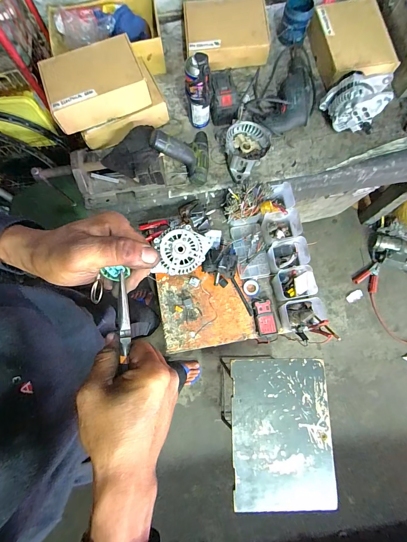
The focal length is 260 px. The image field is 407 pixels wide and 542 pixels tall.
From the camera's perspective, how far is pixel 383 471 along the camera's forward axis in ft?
3.970

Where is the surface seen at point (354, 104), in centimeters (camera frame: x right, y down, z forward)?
(44.4, -49.1, 77.8)

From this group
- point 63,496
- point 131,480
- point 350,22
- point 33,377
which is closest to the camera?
point 131,480

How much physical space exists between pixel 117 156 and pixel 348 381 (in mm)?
1401

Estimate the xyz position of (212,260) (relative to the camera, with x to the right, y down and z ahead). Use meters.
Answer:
(0.028, -0.029, 0.768)

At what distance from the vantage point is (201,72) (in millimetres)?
685

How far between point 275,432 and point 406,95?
115.8cm

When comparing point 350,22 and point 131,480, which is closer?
point 131,480

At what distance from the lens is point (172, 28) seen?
39.50 inches

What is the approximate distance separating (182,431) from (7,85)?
1505 millimetres

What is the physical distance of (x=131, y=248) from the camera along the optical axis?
221 mm

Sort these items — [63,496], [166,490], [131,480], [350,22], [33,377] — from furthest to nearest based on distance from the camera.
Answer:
[166,490] → [350,22] → [63,496] → [33,377] → [131,480]

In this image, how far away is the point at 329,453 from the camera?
726mm

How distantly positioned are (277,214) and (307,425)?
640 millimetres

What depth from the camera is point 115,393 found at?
0.694ft

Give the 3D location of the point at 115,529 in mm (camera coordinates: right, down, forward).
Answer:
(-63, 184, 185)

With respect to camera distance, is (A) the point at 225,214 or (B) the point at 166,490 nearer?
(A) the point at 225,214

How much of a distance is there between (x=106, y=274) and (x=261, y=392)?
67.9 cm

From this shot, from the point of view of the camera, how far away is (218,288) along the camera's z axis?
2.790 feet

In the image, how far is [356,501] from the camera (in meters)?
1.162

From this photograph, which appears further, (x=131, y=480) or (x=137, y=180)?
(x=137, y=180)

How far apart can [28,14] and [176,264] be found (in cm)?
101.6
